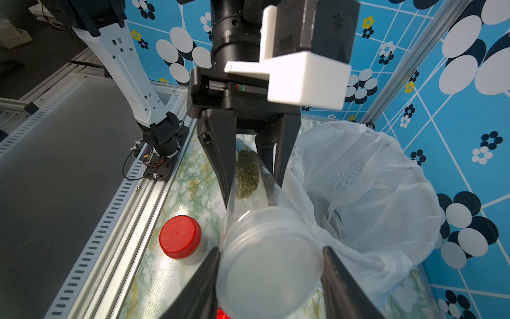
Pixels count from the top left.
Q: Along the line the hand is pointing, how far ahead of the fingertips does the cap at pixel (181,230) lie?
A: Approx. 18.8 centimeters
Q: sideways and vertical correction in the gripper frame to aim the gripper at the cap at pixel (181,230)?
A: 16.7 centimeters left, 19.2 centimeters down
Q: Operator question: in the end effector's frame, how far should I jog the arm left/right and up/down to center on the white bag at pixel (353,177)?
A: 19.8 centimeters right, 13.4 centimeters down
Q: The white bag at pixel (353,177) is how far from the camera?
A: Approx. 40.5 centimeters
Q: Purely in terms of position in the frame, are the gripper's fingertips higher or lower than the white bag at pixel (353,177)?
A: Lower
